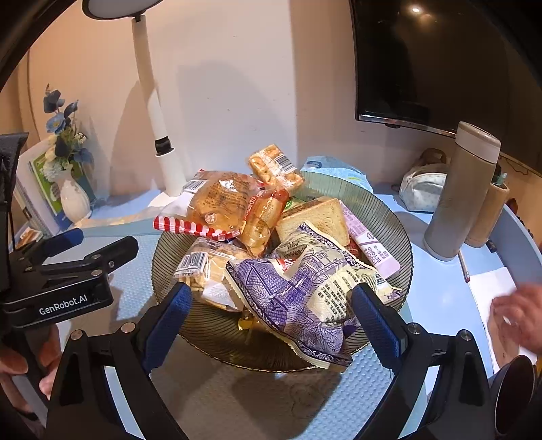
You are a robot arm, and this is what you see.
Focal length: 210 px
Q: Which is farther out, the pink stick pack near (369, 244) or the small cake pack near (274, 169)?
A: the small cake pack
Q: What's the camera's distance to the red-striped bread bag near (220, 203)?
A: 21.7 cm
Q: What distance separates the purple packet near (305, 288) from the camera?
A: 11.7 cm
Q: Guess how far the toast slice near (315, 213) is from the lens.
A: 21.2 cm
